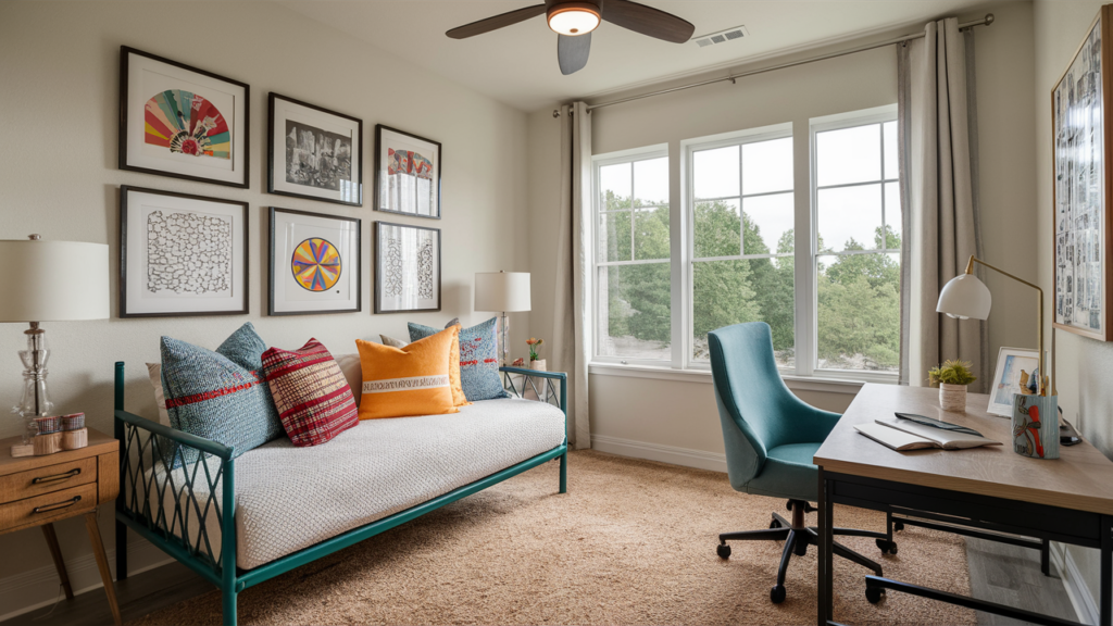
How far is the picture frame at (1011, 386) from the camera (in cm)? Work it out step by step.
Edge pixels: (1020, 348), (1005, 417)
Physical span ≈ 27.4 cm
Span in pixels = sqrt((1020 - 1005)^2 + (417 - 348)^2) = 71 px
Focal length ≈ 550 px
Depth = focal length * physical span / span in pixels = 550 * 27.4 / 71 = 212.3 cm
